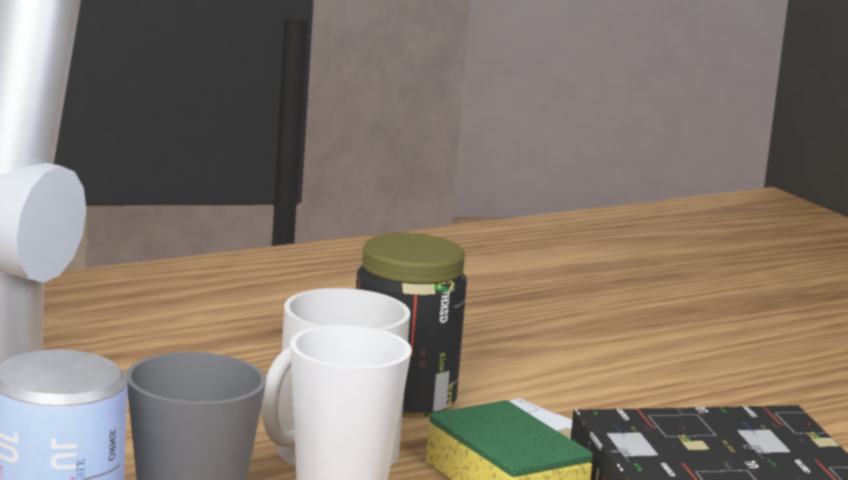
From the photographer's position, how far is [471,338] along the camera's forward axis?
5.130ft

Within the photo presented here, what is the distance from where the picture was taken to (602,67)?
15.062 ft

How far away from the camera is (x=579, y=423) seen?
134.2 cm

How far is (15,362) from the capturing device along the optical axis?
3.784 ft

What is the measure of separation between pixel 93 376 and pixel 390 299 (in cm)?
25.8

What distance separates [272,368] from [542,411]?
0.785 ft

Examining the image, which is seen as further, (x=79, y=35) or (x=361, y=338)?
(x=79, y=35)

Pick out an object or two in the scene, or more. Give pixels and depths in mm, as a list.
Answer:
- sponge (502, 446): 1286 mm

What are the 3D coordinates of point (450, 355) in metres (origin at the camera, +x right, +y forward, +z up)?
(0.018, 1.403, -0.077)

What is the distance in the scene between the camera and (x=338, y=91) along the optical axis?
3700mm

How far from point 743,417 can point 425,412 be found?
0.686ft

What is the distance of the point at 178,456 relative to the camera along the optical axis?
1.18m

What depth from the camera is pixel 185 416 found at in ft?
3.82

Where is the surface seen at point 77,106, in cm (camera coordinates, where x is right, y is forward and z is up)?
(-40.4, 246.6, 15.6)

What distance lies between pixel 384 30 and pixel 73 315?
7.272ft

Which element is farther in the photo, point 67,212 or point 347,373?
point 67,212

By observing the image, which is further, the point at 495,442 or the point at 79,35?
the point at 79,35

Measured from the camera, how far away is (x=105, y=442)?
113.4 centimetres
